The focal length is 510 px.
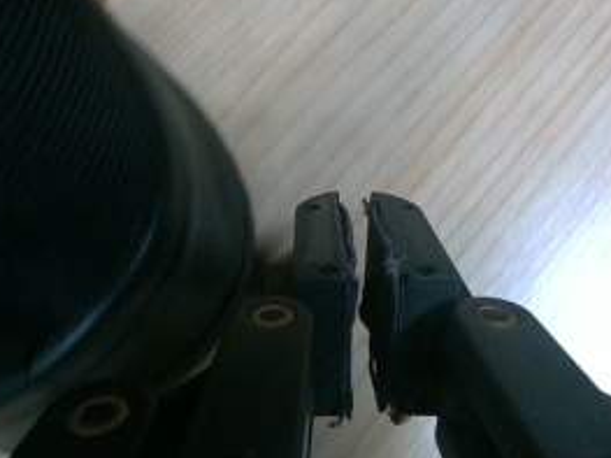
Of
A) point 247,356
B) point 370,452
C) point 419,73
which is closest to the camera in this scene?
point 247,356

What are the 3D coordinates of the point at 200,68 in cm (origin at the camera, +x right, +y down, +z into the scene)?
(-3.0, -4.7, 14.6)

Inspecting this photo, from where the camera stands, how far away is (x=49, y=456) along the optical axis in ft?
0.169

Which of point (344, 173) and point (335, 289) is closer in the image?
point (335, 289)

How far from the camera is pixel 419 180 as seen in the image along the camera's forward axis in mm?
133

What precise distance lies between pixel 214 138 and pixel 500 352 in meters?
0.095

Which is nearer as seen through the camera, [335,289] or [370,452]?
[335,289]

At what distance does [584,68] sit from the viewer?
5.35 inches

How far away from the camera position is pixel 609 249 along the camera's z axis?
0.125 metres

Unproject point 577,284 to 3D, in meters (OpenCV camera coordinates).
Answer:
(0.067, 0.014, 0.124)

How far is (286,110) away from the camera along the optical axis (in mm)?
141

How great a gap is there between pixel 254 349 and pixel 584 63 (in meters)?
0.125

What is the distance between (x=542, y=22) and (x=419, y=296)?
4.16 inches

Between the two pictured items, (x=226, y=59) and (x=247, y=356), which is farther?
(x=226, y=59)

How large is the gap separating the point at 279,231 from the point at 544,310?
6.8 cm

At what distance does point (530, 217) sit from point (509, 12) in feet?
0.197

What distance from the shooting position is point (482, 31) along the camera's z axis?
0.141 meters

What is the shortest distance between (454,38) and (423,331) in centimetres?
9.7

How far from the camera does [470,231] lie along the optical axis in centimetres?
12.9

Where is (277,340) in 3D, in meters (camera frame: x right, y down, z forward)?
(-0.004, 0.015, 0.067)

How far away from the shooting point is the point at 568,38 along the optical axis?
0.138m

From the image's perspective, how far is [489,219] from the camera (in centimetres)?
12.9

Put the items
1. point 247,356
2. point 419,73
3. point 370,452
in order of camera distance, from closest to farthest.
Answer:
point 247,356 → point 370,452 → point 419,73
